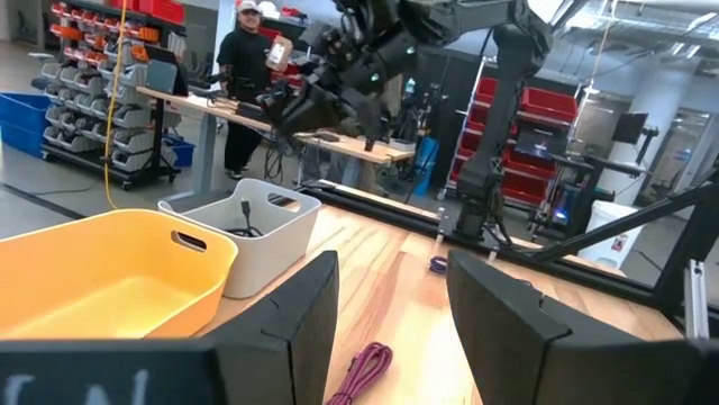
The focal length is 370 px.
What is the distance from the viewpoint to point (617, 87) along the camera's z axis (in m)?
4.200

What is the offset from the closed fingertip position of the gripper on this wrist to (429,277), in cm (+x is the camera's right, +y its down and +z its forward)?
(9.7, 9.6, 47.1)

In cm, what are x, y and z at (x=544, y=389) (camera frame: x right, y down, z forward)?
(3.1, 3.1, 6.1)

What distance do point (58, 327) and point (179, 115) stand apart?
306.5 cm

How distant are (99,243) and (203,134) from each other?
2659mm

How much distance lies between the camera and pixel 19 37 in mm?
4778

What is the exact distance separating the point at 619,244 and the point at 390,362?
3.873 m

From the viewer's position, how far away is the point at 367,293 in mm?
493

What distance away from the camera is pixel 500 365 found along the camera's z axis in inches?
2.95

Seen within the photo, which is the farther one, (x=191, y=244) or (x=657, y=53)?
(x=657, y=53)

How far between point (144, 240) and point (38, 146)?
3588mm

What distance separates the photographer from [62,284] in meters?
0.330

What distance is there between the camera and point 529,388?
65 millimetres

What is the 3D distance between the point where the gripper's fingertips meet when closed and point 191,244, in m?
0.339

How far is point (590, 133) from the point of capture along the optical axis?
3.963m

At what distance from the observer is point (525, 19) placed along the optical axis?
591 millimetres

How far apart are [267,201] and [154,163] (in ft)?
9.134

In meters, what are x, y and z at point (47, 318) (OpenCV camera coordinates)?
(-0.276, 0.099, 0.315)

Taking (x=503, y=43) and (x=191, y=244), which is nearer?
(x=191, y=244)

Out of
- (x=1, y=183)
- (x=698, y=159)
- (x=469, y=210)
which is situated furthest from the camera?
(x=698, y=159)

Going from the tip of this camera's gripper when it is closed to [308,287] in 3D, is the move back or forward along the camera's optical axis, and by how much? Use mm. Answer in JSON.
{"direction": "back", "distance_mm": 30}

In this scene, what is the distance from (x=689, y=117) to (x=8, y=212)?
604.8 centimetres

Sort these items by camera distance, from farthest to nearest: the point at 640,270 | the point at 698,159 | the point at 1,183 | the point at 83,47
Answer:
the point at 698,159 > the point at 640,270 > the point at 83,47 > the point at 1,183

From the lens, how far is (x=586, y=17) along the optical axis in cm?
415.8

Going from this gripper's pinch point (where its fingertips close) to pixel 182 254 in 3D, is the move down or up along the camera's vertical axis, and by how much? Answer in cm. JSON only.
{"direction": "down", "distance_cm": 3.4}

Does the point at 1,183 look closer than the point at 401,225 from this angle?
No

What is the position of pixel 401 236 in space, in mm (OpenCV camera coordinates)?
(77, 62, 722)
